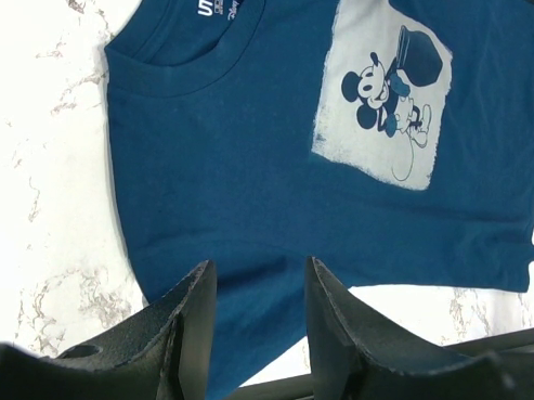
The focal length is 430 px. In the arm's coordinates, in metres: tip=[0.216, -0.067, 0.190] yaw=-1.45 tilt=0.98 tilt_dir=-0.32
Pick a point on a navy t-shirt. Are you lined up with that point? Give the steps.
Navy t-shirt: pixel (308, 105)
Spot straight below the gripper: (124, 237)
Gap right in the picture ≈ 0.164 m
Gap up in the picture ≈ 0.112 m
Picture right, in the arm's axes = (cos(yaw), sin(yaw)) = (cos(-1.45), sin(-1.45)) = (0.121, -0.993)
Picture up, in the arm's axes = (-sin(yaw), cos(yaw)) = (0.993, 0.121)
Move = gap right × picture right + gap up × picture up = 0.164 × (0.121, -0.993) + 0.112 × (0.993, 0.121) = (0.131, -0.149) m
Target = tip + move = (0.216, -0.067) + (0.131, -0.149) = (0.347, -0.216) m
Length of the move = √(0.131² + (-0.149)²) = 0.198 m
Lined up (within 0.02 m)? 0.198 ≥ 0.02, so no
